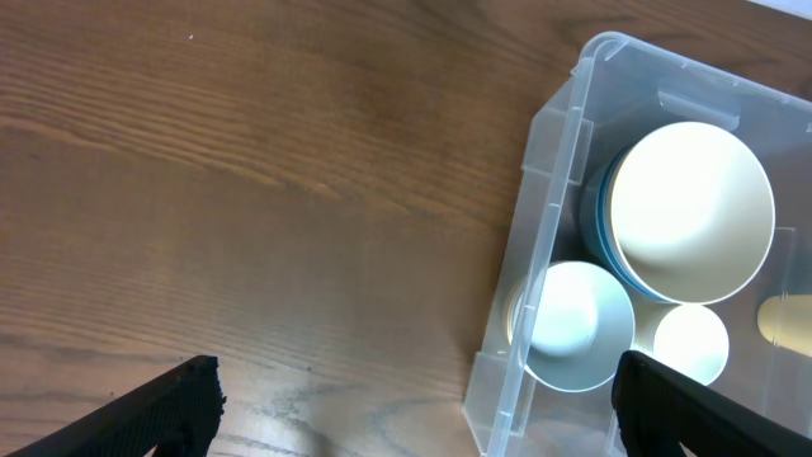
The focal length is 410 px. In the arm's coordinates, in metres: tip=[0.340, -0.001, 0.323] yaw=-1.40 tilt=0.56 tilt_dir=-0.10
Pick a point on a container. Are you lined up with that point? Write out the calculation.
Container: pixel (638, 88)
Where the gripper would land: (352, 287)
Offset right in the picture: about 0.262 m
Offset up in the picture: about 0.192 m
Picture right, in the arm's axes = (cos(yaw), sin(yaw)) = (cos(-1.40), sin(-1.40)) = (0.170, -0.985)
Picture up, in the arm's axes = (-sin(yaw), cos(yaw)) = (0.985, 0.170)
Move = offset right * picture right + offset up * picture up = 0.262 * (0.170, -0.985) + 0.192 * (0.985, 0.170) = (0.234, -0.225) m
New position = tip + move = (0.340, -0.001) + (0.234, -0.225) = (0.574, -0.226) m
Distance to move = sqrt(0.234^2 + (-0.225)^2) = 0.325 m
Lined up (within 0.02 m)? 0.325 >= 0.02, so no
